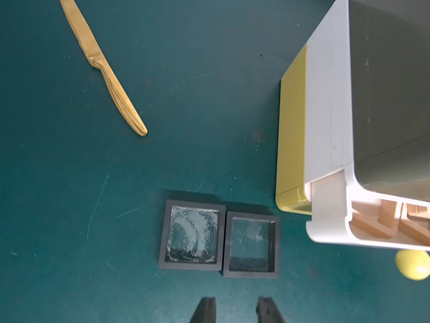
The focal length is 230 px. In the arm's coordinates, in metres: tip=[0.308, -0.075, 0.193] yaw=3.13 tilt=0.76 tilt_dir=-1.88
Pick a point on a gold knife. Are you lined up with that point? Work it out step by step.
Gold knife: pixel (101, 60)
Where the gripper would land if lowered vertically: (196, 270)
Error right in the image ≈ -0.126 m
Error up in the image ≈ 0.233 m
Image right, in the arm's axes = (cos(yaw), sin(yaw)) = (cos(3.13), sin(3.13)) = (-1.000, 0.012)
Image up, in the arm's axes = (-sin(yaw), cos(yaw)) = (-0.012, -1.000)
Move = error right × image right + error up × image up = -0.126 × (-1.000, 0.012) + 0.233 × (-0.012, -1.000) = (0.123, -0.235) m
Goal = tip + move = (0.308, -0.075) + (0.123, -0.235) = (0.431, -0.310) m
Length of the move = √(0.123² + (-0.235)²) = 0.265 m
Lined up (within 0.02 m)? 0.265 ≥ 0.02, so no
